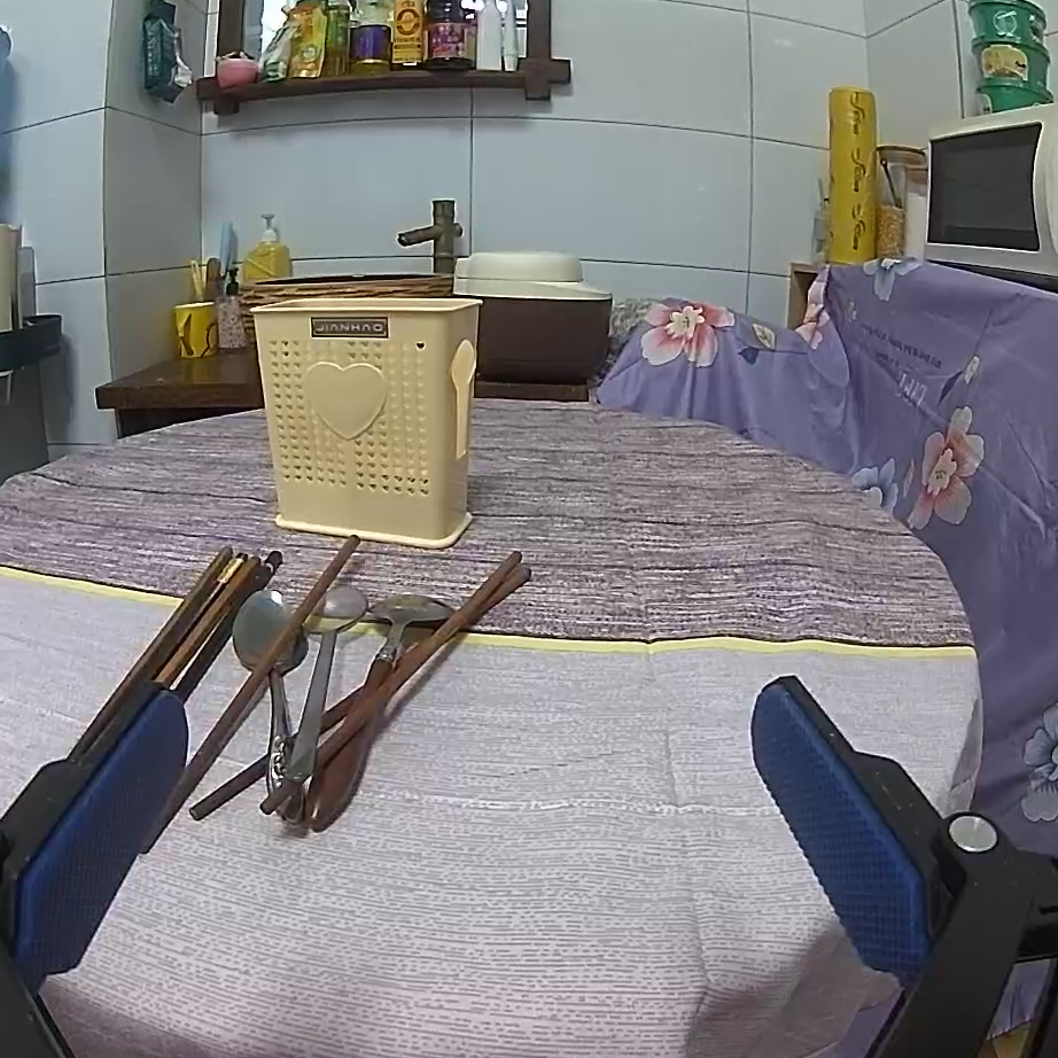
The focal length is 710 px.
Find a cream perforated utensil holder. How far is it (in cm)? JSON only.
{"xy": [367, 383], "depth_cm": 43.0}
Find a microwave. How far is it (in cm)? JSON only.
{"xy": [1012, 181], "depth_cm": 70.4}
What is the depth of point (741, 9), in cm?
118.2
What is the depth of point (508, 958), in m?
0.172
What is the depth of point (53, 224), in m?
1.016
